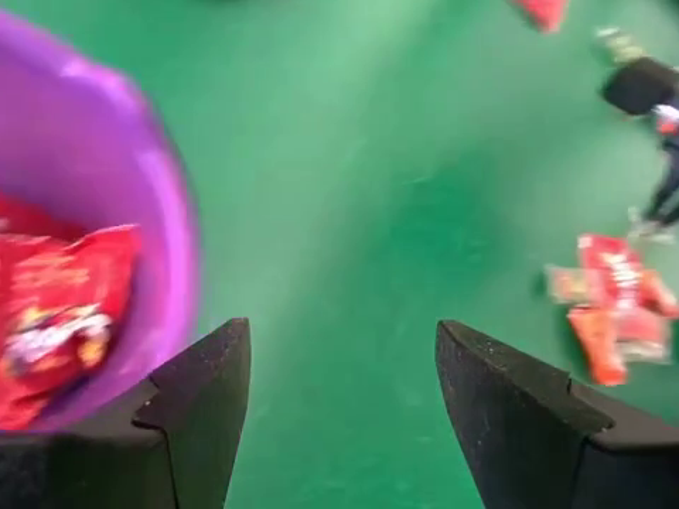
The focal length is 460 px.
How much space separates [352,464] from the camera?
0.31 metres

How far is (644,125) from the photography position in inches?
21.67

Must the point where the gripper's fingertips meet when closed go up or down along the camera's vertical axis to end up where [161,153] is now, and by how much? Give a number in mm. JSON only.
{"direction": "up", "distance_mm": 54}

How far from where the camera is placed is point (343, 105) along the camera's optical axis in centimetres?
35.5

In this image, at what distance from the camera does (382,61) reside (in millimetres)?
381

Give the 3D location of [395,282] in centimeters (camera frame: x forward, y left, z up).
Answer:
(35.1, -4.1, -2.1)

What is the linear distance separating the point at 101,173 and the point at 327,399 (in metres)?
0.21

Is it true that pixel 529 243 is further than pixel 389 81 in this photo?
Yes

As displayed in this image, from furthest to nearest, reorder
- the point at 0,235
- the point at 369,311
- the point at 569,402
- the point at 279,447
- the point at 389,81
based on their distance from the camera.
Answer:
1. the point at 389,81
2. the point at 369,311
3. the point at 279,447
4. the point at 0,235
5. the point at 569,402

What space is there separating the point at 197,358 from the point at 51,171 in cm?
16.6

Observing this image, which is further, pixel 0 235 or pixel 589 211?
pixel 589 211

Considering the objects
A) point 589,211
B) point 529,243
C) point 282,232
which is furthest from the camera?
point 589,211

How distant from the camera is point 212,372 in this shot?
74 mm

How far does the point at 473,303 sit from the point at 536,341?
7.7cm

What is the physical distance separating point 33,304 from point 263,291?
5.68 inches

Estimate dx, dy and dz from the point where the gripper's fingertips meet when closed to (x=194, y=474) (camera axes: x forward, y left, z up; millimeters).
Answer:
(-44, 23, -13)

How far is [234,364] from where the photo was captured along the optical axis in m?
0.09

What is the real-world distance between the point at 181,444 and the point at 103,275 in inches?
5.63

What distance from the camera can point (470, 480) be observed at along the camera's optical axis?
1.161 feet

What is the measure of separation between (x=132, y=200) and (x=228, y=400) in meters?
0.12

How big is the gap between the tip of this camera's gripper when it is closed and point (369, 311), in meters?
0.23

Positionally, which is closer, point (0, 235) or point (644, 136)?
point (0, 235)

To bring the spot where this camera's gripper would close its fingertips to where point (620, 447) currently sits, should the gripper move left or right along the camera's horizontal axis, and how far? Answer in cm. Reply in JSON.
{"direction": "right", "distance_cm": 3.2}

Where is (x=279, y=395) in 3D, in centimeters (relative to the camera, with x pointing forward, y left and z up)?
(29.4, 4.0, -9.1)

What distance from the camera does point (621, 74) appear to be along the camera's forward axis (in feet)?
1.13

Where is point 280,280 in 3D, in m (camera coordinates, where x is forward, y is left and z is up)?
(0.307, 0.040, -0.018)

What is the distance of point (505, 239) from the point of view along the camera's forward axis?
41.4 centimetres
